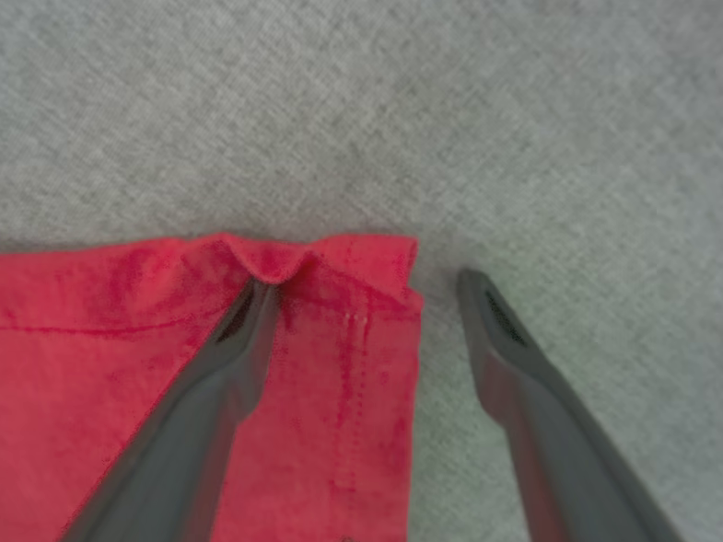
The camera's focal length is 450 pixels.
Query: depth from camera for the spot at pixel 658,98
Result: About 89 millimetres
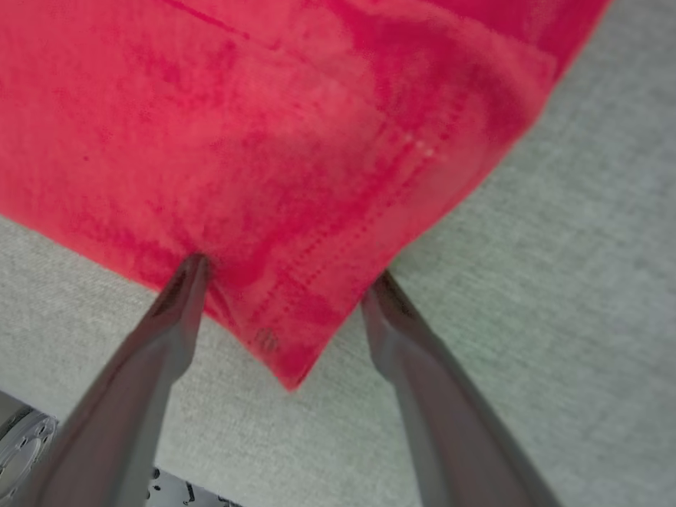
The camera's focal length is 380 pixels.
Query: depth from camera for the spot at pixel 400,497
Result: About 132 millimetres
